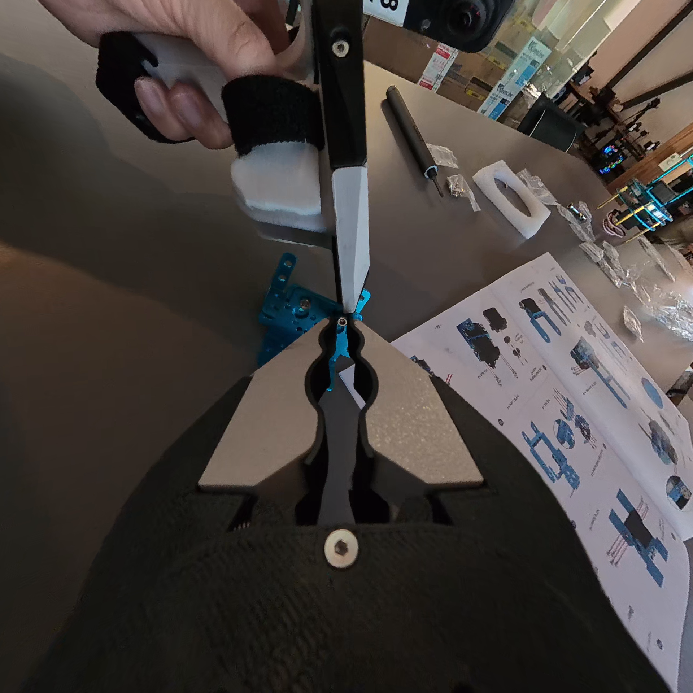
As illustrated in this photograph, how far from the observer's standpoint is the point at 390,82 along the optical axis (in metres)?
0.427

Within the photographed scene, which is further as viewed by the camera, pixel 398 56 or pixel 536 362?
pixel 398 56

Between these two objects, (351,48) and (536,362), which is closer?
(351,48)

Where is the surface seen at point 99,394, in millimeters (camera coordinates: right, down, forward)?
(-103, 20, 121)

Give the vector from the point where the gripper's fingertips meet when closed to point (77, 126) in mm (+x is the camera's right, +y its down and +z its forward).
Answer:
(-154, -114, 15)

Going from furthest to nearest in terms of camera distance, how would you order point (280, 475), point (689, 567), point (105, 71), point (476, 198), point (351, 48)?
point (476, 198) → point (689, 567) → point (105, 71) → point (351, 48) → point (280, 475)

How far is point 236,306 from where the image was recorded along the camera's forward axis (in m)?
0.165

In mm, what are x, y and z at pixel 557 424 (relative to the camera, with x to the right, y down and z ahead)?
(179, 67, 248)

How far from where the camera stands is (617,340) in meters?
0.396

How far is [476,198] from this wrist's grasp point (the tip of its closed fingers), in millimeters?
346

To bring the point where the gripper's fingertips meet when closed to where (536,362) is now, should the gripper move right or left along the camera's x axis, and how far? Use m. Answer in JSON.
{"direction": "right", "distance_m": 0.180}

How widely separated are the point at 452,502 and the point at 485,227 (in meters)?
0.381

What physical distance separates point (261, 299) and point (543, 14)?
408.7 centimetres

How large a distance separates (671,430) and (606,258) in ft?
1.140

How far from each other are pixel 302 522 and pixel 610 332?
470 mm

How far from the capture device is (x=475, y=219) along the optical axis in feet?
1.173

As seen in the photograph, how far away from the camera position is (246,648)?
1.58 inches

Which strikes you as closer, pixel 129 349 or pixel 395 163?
pixel 129 349

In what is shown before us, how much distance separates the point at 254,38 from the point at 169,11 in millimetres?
31

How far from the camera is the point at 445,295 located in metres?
0.260

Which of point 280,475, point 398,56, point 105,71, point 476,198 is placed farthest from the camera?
point 398,56

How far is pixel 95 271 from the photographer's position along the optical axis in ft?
0.459

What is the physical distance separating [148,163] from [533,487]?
0.247m

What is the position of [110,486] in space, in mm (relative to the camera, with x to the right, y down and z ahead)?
(-89, 53, 110)

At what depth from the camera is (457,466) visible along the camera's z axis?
2.68 inches

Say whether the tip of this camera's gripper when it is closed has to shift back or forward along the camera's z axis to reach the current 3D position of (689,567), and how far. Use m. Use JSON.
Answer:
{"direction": "forward", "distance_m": 0.089}

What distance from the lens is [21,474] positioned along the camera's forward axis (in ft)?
0.333
